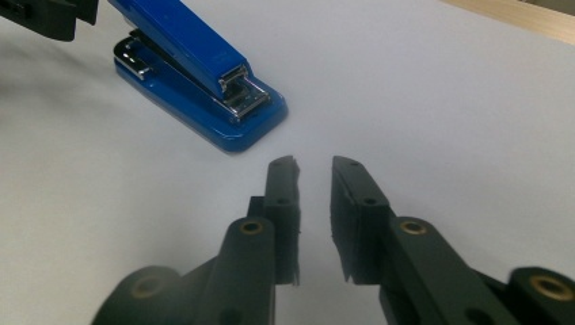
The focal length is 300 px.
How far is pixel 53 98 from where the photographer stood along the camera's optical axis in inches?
7.77

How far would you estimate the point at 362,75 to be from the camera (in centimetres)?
20.6

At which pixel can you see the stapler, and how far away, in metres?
(197, 61), 0.155 metres

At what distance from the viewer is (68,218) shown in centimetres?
14.4

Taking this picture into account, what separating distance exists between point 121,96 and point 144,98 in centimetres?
1.6

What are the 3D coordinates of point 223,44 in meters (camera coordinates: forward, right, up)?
(0.160, -0.035, 0.065)

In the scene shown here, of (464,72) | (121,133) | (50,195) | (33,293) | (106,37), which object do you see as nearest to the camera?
(33,293)

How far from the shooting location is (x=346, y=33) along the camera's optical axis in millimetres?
238

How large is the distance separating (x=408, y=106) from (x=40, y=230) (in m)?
0.212

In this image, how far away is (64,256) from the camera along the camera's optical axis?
5.21 inches

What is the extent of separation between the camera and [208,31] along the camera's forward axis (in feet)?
0.533

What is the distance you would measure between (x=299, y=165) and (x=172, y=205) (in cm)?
6.8

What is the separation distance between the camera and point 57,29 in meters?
0.167

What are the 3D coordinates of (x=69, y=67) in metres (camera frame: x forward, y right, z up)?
(0.219, -0.162, 0.071)

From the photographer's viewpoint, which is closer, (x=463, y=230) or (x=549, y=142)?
(x=463, y=230)

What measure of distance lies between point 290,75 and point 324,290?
144 mm

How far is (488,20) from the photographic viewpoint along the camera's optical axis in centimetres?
24.6

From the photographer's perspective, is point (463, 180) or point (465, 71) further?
point (465, 71)
